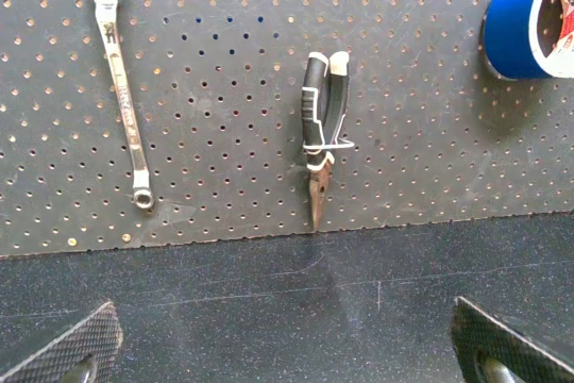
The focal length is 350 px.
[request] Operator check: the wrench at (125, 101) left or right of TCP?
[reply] Left, I think.
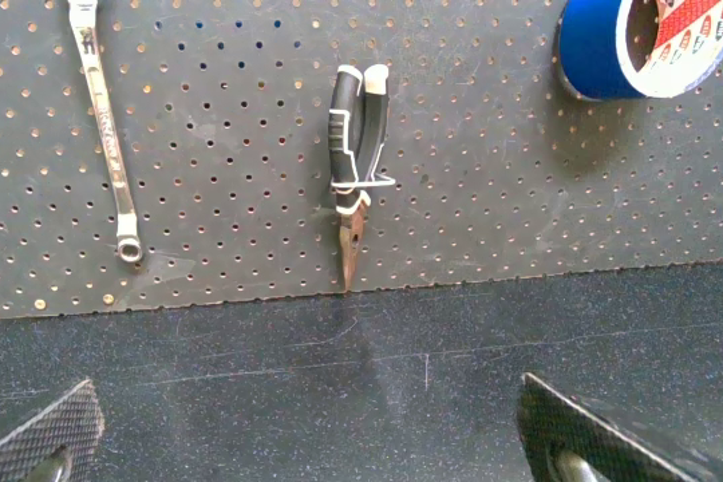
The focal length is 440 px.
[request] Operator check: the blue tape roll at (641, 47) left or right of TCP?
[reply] Right, I think.
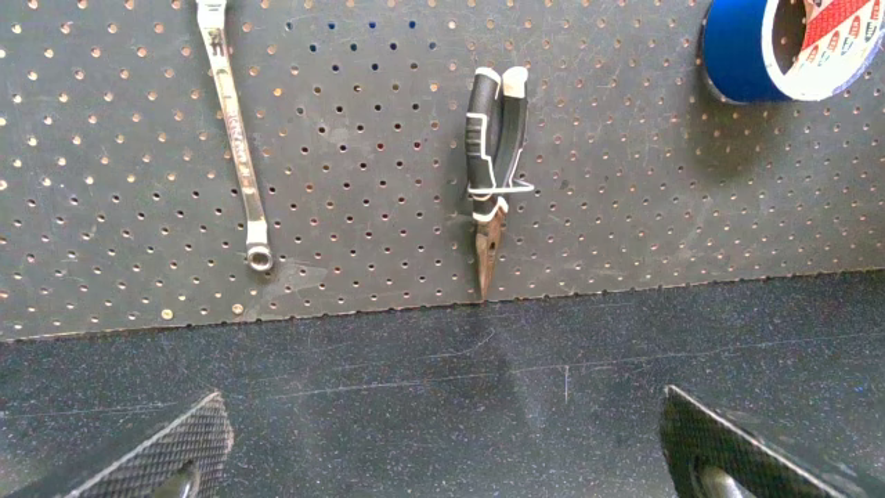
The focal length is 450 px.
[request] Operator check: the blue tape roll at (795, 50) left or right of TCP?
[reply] Right, I think.
